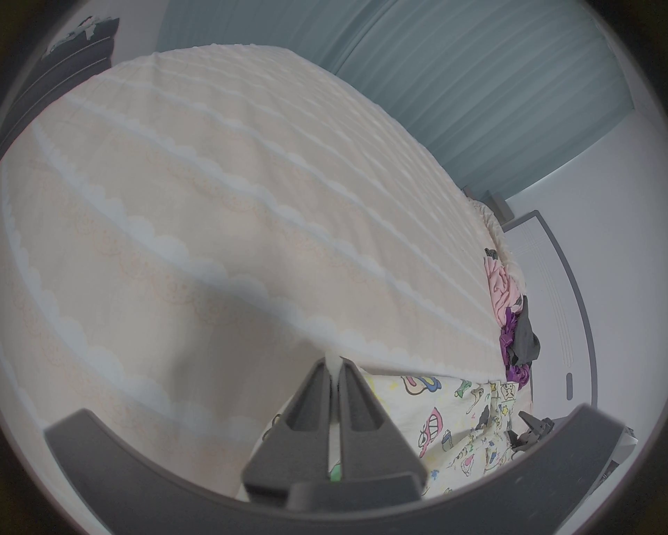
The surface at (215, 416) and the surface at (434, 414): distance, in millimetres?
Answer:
Approximately 181 millimetres.
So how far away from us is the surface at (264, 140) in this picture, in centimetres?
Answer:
I'd estimate 17 centimetres.
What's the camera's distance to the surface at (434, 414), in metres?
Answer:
Roughly 0.13 metres from the viewpoint.
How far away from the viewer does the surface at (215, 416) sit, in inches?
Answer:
It's roughly 3 inches from the lens.
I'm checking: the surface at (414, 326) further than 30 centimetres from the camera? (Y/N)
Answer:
N
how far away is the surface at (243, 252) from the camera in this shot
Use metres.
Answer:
The surface at (243, 252) sits about 0.11 metres away.
